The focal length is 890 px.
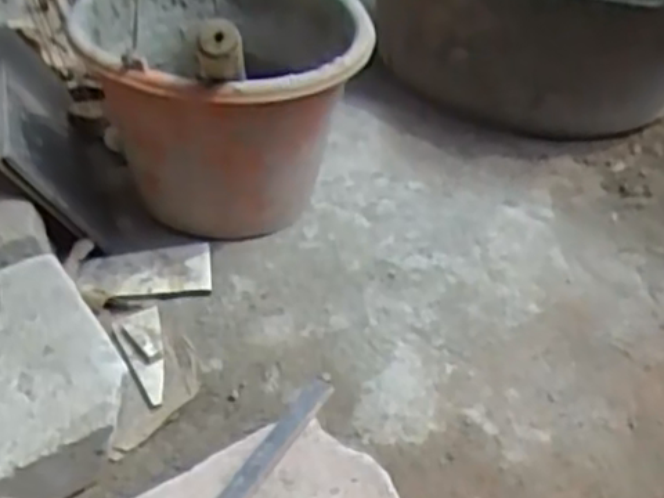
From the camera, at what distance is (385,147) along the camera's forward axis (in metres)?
1.071

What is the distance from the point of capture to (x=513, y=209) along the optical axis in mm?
1013

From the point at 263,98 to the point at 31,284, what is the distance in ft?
0.832

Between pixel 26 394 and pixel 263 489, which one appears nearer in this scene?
pixel 263 489

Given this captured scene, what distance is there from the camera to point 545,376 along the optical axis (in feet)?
2.673

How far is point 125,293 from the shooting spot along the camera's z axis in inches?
33.24

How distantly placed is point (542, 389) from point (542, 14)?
0.443m

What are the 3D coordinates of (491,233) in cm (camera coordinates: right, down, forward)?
(16.6, -1.5, 95.0)

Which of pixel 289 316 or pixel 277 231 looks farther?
pixel 277 231

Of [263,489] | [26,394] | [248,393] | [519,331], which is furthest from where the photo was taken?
[519,331]

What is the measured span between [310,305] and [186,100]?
0.725 ft

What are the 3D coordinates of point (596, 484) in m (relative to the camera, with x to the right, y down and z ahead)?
(0.211, 0.188, 0.708)

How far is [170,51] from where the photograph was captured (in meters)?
0.950

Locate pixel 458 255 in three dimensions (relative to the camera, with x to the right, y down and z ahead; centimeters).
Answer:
(12.8, 0.7, 91.7)

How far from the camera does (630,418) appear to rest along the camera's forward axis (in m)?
0.787

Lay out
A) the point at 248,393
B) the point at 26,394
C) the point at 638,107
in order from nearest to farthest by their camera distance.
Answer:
the point at 26,394
the point at 248,393
the point at 638,107

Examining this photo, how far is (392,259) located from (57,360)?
35.9cm

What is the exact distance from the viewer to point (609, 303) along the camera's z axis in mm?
920

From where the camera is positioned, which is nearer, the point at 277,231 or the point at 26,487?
the point at 26,487

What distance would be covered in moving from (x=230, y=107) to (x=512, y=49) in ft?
1.507

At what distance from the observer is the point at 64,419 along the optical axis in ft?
2.144

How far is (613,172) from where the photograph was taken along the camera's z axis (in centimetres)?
112.8

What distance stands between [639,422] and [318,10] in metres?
0.494
